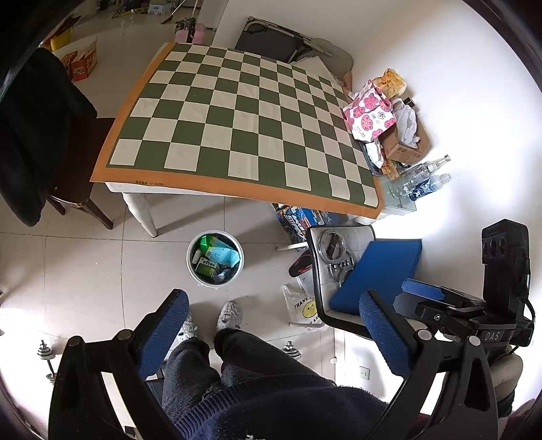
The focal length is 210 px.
[INFO] point x=292, y=117 camera distance (metres): 0.615
[INFO] point x=216, y=201 camera distance (metres): 1.199
[INFO] point x=422, y=292 camera distance (metres): 0.199
[INFO] point x=367, y=385 camera distance (metres): 0.941
[INFO] point x=303, y=99 camera distance (metres): 0.676
[INFO] point x=372, y=91 camera distance (metres): 0.596
[INFO] camera depth of point x=260, y=221 (metres): 1.286
[INFO] true distance point x=422, y=292 to point x=372, y=91 (metres): 0.756
